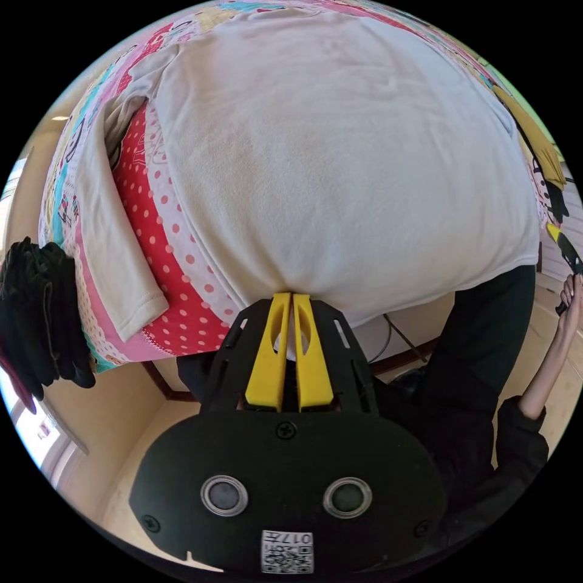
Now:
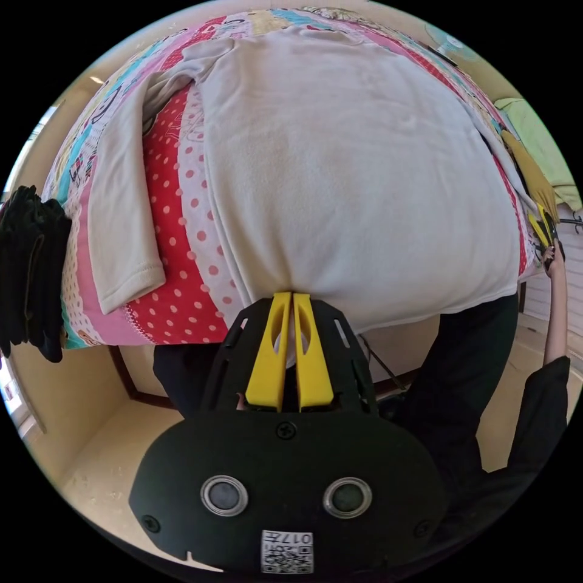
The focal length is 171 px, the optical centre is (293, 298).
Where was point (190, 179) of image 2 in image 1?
[166, 204]
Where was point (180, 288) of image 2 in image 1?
[184, 308]
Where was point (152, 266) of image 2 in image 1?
[153, 297]
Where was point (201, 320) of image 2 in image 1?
[210, 332]
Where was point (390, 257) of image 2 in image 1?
[386, 245]
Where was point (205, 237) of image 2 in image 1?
[193, 259]
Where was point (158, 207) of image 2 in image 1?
[144, 239]
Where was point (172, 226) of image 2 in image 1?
[162, 255]
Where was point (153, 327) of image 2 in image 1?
[170, 344]
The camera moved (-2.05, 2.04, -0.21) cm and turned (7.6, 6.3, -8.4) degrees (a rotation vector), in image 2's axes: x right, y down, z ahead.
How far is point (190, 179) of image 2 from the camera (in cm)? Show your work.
Match in image 1: (166, 204)
Lens distortion: too large to triangulate
Depth ≈ 10.9 cm
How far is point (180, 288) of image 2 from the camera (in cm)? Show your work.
Match in image 1: (184, 308)
Lens distortion: too large to triangulate
Depth ≈ 13.2 cm
